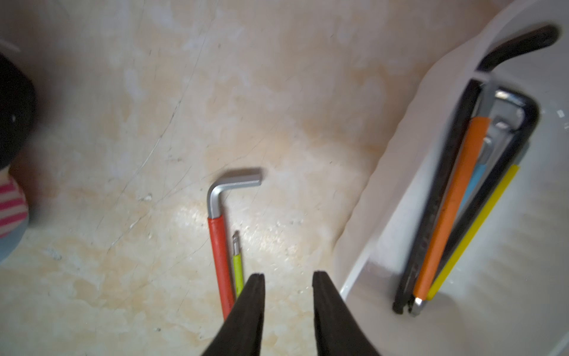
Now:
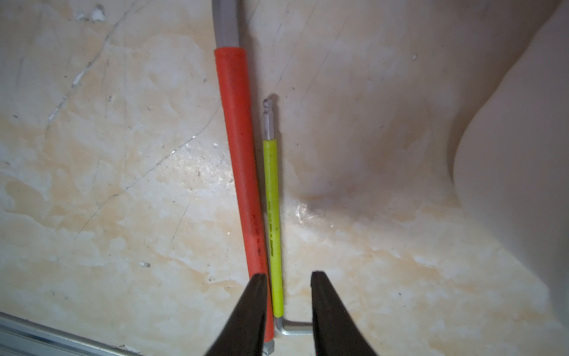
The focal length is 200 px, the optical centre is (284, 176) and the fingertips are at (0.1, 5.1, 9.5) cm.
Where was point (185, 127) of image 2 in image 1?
[190, 247]
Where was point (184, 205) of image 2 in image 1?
[186, 289]
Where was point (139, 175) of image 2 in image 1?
[160, 273]
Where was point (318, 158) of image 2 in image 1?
[263, 261]
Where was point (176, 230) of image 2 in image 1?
[180, 305]
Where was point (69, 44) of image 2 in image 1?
[130, 210]
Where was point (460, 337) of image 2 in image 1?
out of view
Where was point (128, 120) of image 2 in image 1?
[158, 244]
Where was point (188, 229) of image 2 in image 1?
[188, 304]
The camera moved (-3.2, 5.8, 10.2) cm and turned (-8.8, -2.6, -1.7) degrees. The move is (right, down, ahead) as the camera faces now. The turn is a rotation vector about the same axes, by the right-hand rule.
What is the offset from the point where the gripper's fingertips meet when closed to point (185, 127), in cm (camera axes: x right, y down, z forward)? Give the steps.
In image 1: (190, 247)
Lens distortion: small, but non-square pixels can throw off triangulation
Estimated depth ≈ 11.1 cm
Right of the camera ≈ -5.5 cm
Down from the camera ≈ -2.5 cm
From the fingertips = (right, down, depth) − fingertips = (-5.5, -2.5, 11.1) − (0.1, 5.1, 9.5) = (-5.6, -7.6, 1.6) cm
Between the fingers? no
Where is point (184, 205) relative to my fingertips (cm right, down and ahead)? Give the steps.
In image 1: (186, 289)
Lens distortion: small, but non-square pixels can throw off triangulation
Estimated depth ≈ 12.8 cm
Right of the camera ≈ -6.4 cm
Down from the camera ≈ 1.7 cm
From the fingertips = (right, down, depth) − fingertips = (-6.4, 1.7, 12.8) − (0.1, 5.1, 9.5) = (-6.5, -3.4, 3.3) cm
Between the fingers? no
